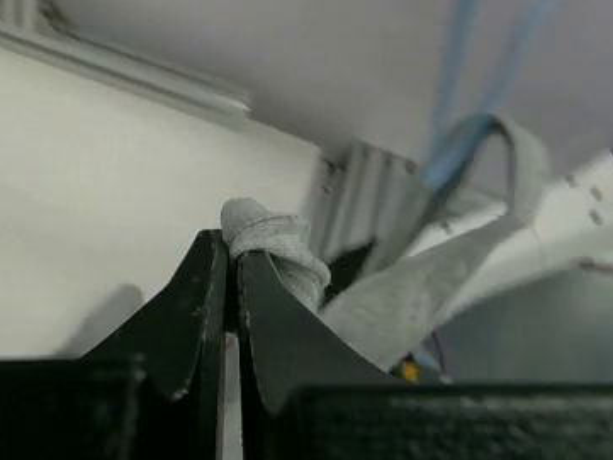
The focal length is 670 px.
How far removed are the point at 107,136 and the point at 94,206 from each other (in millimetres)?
106

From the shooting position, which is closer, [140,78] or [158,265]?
[158,265]

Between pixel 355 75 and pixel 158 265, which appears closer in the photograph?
pixel 158 265

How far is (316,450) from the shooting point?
0.116 feet

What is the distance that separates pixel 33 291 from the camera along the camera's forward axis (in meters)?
0.60

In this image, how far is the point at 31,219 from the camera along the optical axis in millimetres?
645

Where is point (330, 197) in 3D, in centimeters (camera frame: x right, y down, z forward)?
(2.7, -4.0, 80.6)

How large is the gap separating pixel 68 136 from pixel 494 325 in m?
0.51

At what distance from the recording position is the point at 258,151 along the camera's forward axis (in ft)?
2.65

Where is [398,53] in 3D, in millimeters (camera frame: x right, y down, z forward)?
(102, -198, 742)

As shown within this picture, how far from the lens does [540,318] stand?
2.390 feet

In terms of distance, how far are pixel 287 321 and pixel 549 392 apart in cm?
6.2

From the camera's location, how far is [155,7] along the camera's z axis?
0.76m

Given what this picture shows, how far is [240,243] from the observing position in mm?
133

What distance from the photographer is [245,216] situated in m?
0.14

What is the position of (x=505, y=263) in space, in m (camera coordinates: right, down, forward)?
(0.149, 0.024, 0.531)

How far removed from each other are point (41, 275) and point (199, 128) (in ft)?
0.92

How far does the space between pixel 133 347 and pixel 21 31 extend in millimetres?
791

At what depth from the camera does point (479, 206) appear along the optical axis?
851mm

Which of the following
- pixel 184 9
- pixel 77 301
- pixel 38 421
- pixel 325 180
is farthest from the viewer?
pixel 325 180

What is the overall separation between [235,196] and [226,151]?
0.07m

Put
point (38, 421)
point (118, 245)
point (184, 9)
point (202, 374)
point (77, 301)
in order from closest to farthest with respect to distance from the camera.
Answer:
point (38, 421) → point (202, 374) → point (77, 301) → point (118, 245) → point (184, 9)

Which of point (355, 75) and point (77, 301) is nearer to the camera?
point (77, 301)
